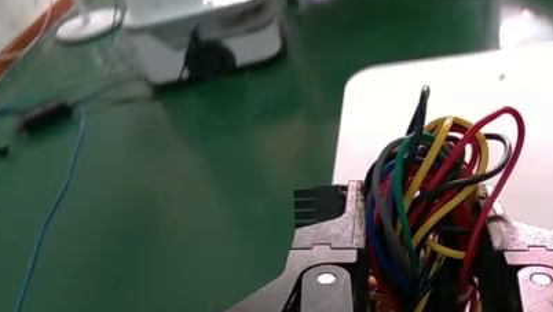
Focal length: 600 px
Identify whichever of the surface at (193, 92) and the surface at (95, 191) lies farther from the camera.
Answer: the surface at (193, 92)
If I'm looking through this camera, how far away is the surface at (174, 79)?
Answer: 253 centimeters
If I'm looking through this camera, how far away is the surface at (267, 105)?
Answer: 226 centimeters
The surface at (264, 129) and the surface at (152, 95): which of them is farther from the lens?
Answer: the surface at (152, 95)
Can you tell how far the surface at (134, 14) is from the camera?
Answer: 241 centimeters
